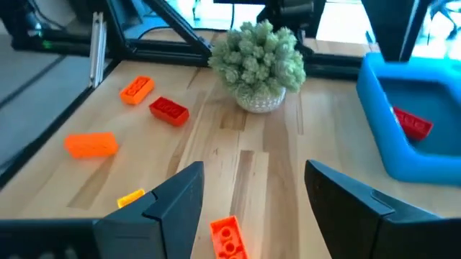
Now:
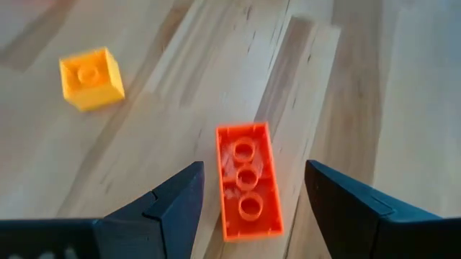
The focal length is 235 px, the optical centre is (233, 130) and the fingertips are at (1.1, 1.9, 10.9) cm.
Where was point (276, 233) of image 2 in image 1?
out of view
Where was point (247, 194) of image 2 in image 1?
[231, 256]
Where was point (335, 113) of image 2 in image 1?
[273, 203]
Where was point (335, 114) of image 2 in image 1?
[273, 203]
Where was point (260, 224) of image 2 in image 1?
out of view
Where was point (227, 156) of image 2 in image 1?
[217, 238]
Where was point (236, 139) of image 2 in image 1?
[221, 228]
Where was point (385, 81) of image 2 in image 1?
[297, 179]
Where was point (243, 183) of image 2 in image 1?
[228, 251]
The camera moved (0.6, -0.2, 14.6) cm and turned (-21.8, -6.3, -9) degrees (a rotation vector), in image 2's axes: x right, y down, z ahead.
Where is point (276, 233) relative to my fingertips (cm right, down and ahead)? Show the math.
In image 1: out of view, so can't triangulate
Estimated depth ≈ 12.2 cm
Right of the camera = (x − centre x) × depth / focal length = (276 − 233) × 12.2 / 235 = 2.2 cm
Down from the camera = (y − centre y) × depth / focal length = (233 − 130) × 12.2 / 235 = 5.3 cm
From the fingertips = (right, down, depth) − fingertips = (2.2, 5.3, 12.2) − (1.1, 1.9, 10.9) = (1.1, 3.4, 1.3) cm
Between the fingers? no
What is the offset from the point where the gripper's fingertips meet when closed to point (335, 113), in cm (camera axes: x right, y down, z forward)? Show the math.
In image 1: (273, 203)
Lens distortion: small
Corrected for the turn = (273, 203) rotated by (21.8, 6.3, 9) degrees = (293, 119)
Disparity in x = 293 − 335 = -42 px
Pixels from centre = 293 − 233 = 60 px
Depth = (focal length × move right − pixels from centre × move ahead) / disparity = (235 × 0.6 − 60 × 14.6) / (-42) = (141 − 876) / (-42) = -735 / (-42) = 17.5 cm
Right of the camera = (x − centre x) × depth / focal length = (335 − 233) × 17.5 / 235 = 7.6 cm
Down from the camera = (y − centre y) × depth / focal length = (113 − 130) × 17.5 / 235 = -1.3 cm
From the fingertips = (right, down, depth) − fingertips = (7.6, -1.3, 17.5) − (1.1, 1.9, 10.9) = (6.5, -3.2, 6.6) cm
Between the fingers? no
